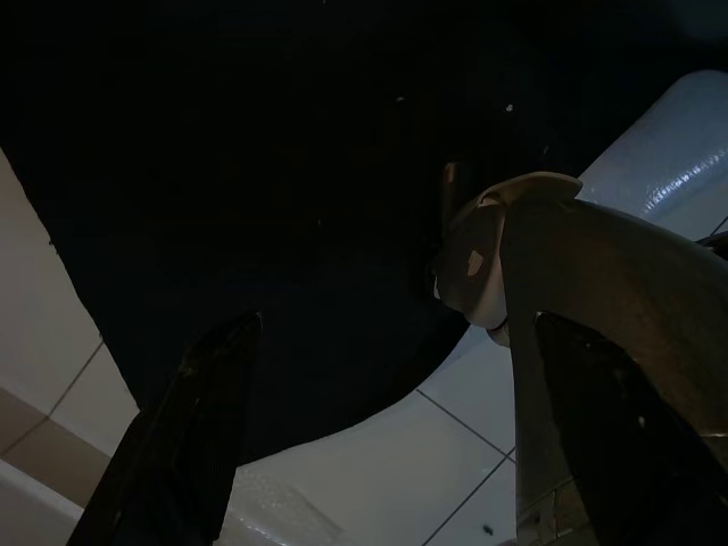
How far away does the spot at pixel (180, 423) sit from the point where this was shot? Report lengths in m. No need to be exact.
0.07

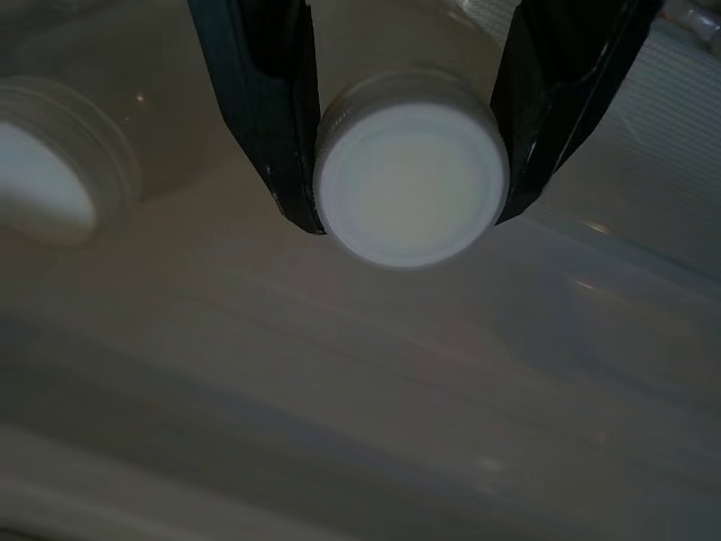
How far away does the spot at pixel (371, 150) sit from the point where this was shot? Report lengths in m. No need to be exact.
0.07

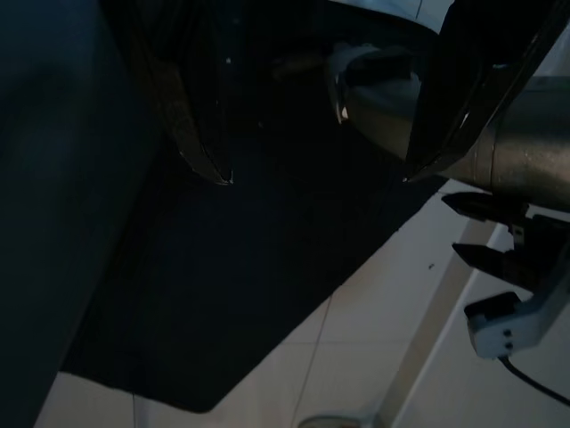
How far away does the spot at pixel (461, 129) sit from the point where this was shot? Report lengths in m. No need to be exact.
0.08

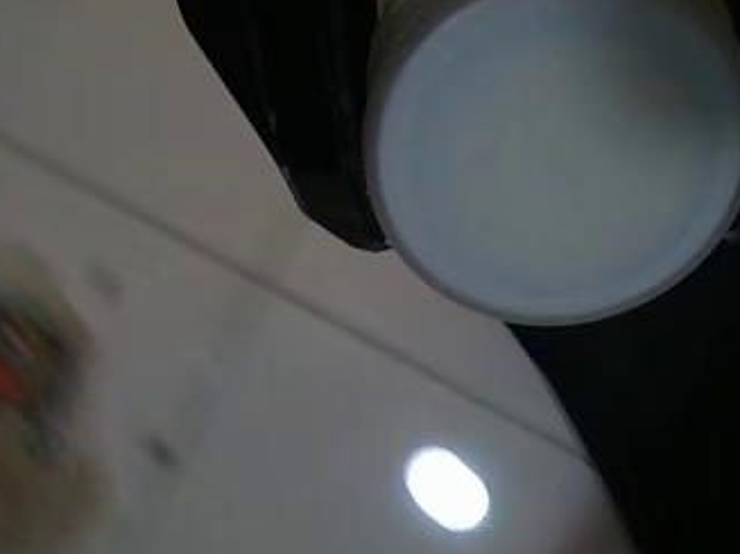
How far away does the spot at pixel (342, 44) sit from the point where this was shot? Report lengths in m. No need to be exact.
0.08

